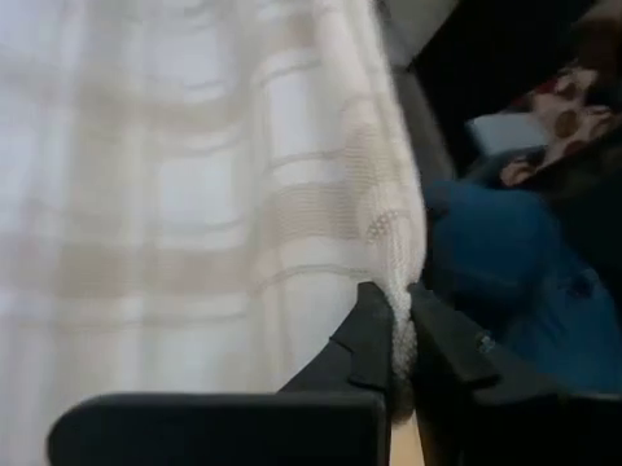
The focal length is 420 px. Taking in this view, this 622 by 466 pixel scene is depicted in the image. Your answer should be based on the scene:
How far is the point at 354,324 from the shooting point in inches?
3.17

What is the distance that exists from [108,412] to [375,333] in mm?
48

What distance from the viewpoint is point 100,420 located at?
3.7 centimetres

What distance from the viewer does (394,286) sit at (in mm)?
99

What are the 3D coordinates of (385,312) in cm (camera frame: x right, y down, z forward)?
(1.6, 1.7, 8.6)

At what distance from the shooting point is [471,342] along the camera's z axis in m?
0.070

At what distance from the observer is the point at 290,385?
5.9cm

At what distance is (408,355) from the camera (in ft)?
0.284

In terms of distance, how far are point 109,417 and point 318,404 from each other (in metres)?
0.018

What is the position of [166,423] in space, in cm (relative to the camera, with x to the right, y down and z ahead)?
(-1.2, 1.6, 3.7)

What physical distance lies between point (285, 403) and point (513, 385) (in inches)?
1.47

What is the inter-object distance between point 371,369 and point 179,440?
0.108ft

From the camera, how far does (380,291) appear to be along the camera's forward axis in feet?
0.327

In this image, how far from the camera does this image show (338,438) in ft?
0.117

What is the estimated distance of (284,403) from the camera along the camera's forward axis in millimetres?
35

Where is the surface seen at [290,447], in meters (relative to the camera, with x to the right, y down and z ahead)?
(-0.002, 0.019, 0.037)
